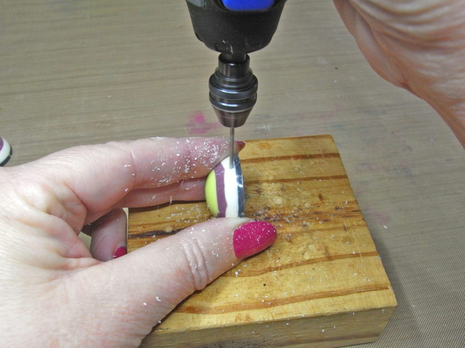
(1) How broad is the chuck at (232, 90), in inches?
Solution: 0.6 in
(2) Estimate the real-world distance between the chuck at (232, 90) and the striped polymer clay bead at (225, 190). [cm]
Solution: 5.7 cm
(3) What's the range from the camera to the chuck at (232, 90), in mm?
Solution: 169 mm
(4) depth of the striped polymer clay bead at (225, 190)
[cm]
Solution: 21.6 cm
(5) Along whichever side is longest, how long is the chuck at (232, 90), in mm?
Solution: 22 mm
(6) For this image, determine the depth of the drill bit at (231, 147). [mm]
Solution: 213 mm
